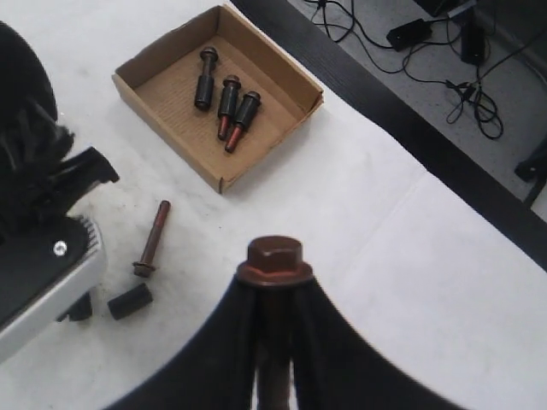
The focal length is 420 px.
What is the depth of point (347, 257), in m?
0.424
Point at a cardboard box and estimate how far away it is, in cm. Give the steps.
Pixel: (167, 90)
Endpoints: (165, 140), (268, 38)
Apparent span = √((268 − 165)² + (140 − 38)²) = 145 px
Actual span ≈ 15.7 cm
Depth = focal length × actual span / apparent span = 420 × 15.7 / 145 = 45.5 cm
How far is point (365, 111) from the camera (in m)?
0.490
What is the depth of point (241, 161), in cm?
44.1
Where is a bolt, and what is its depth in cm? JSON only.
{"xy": [273, 254], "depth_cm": 10.1}
